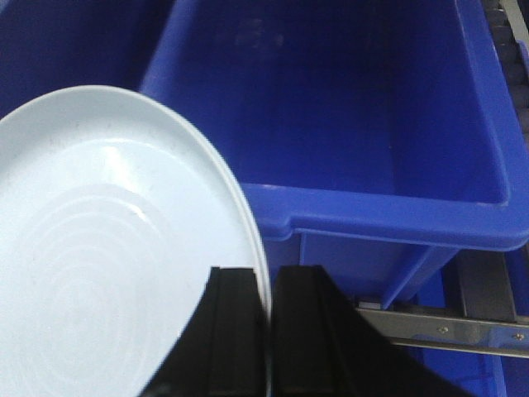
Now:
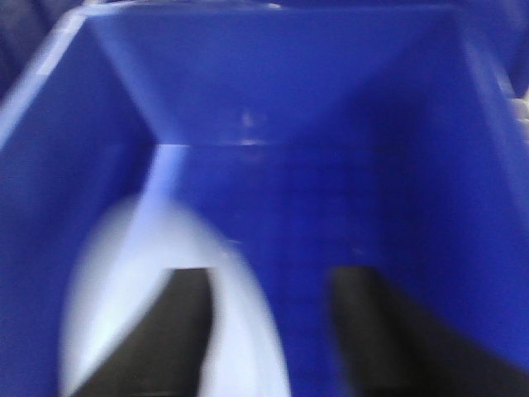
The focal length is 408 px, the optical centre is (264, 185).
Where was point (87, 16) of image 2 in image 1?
out of view
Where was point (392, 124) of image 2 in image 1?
out of view
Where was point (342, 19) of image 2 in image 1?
out of view
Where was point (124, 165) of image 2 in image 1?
out of view
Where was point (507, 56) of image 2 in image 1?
out of view
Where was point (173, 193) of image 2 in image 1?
[194, 16]
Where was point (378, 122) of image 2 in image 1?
out of view
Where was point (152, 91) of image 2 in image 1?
out of view
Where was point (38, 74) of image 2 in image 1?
out of view
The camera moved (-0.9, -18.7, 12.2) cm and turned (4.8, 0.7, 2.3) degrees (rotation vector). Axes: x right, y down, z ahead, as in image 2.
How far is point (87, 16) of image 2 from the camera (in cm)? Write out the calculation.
In image 1: out of view, so can't triangulate
Depth ~ 38.2 cm
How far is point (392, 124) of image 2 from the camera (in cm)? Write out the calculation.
In image 1: out of view, so can't triangulate
Depth ~ 43.9 cm
